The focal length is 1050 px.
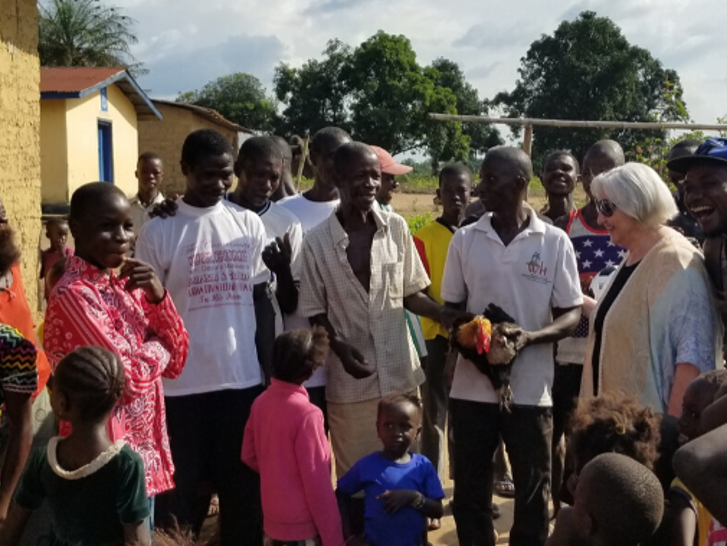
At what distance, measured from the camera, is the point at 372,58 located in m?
48.8

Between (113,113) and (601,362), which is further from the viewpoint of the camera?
(113,113)

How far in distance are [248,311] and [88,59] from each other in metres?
36.5

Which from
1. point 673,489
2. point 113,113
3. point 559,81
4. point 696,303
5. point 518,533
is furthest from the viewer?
point 559,81

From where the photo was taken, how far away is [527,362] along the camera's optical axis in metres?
4.47

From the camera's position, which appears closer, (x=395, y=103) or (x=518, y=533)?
(x=518, y=533)

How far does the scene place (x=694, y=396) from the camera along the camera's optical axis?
3066 mm

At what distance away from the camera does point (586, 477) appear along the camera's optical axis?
2802 millimetres

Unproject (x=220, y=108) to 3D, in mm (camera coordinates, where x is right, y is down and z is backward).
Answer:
(-7543, -8710, -56671)

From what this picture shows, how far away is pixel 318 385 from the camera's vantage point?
4849 millimetres

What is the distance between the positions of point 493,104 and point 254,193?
144 feet

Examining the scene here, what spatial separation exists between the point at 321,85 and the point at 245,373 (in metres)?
46.3

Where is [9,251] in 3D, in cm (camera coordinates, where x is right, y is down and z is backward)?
(-122, -7, -371)

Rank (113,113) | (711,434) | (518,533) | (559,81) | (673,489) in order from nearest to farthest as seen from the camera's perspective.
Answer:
(711,434) < (673,489) < (518,533) < (113,113) < (559,81)

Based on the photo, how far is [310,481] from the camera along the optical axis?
13.5ft

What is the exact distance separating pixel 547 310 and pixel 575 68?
40.3m

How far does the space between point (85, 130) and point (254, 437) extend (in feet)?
61.4

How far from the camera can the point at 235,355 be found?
449cm

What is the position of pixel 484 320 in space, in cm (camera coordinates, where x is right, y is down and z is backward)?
(50, 20, -436)

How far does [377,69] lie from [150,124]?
70.9 ft

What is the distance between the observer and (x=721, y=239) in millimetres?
4138

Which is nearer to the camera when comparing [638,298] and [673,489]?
[673,489]

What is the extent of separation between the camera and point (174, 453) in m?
4.49
